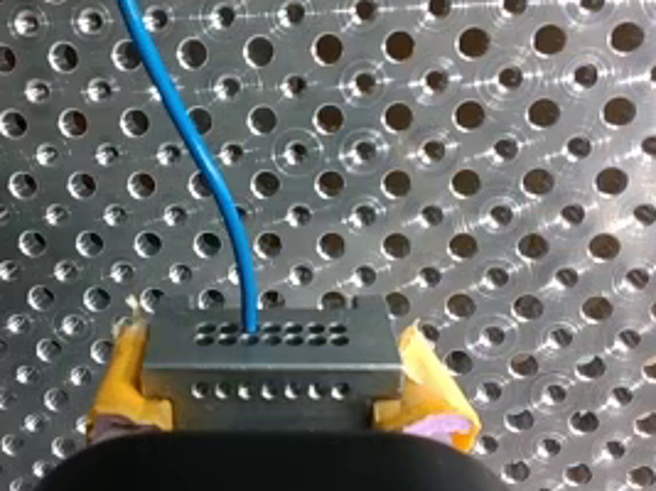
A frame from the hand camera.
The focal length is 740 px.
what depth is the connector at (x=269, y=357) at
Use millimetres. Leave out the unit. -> 126
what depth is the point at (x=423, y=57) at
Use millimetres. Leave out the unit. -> 214
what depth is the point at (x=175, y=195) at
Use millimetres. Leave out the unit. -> 232
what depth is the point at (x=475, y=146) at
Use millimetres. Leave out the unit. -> 222
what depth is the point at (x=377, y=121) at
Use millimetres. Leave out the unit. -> 221
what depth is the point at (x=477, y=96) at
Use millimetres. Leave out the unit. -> 217
